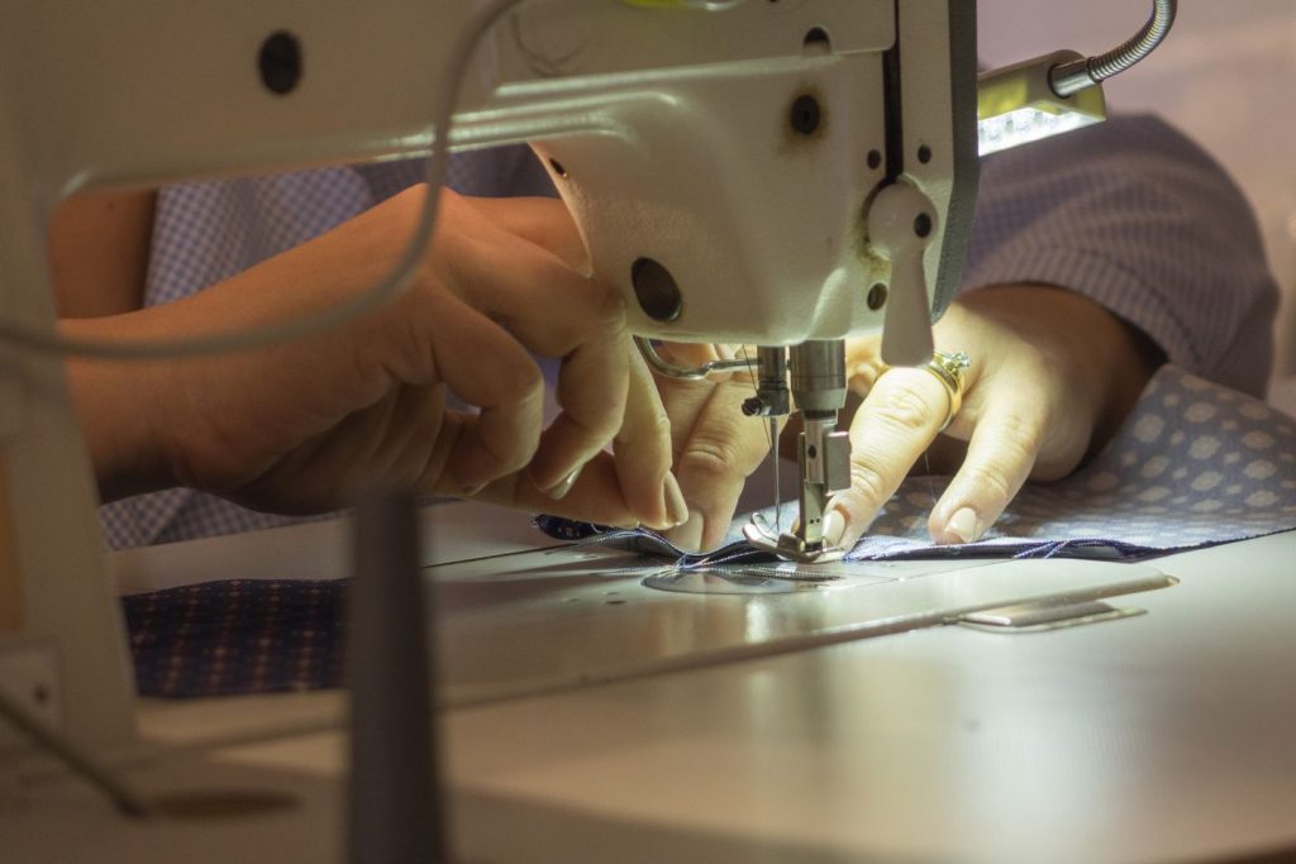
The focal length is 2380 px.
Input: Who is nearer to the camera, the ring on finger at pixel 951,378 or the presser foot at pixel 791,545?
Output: Of the presser foot at pixel 791,545 and the ring on finger at pixel 951,378, the one nearer the lens is the presser foot.
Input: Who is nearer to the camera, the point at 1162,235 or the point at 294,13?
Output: Of the point at 294,13 and the point at 1162,235, the one nearer the lens is the point at 294,13.
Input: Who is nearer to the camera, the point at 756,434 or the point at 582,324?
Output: Of the point at 582,324 and the point at 756,434, the one nearer the lens is the point at 582,324.
